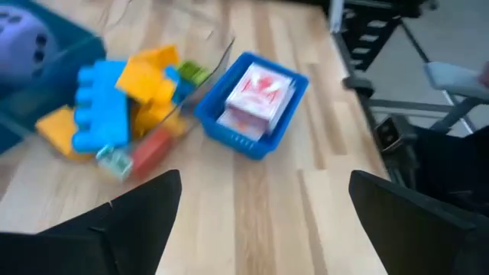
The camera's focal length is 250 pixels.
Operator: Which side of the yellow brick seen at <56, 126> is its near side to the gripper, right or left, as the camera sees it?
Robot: right
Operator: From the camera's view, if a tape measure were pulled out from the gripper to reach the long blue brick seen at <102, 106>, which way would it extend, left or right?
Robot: left
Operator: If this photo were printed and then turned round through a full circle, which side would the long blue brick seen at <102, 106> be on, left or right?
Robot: left
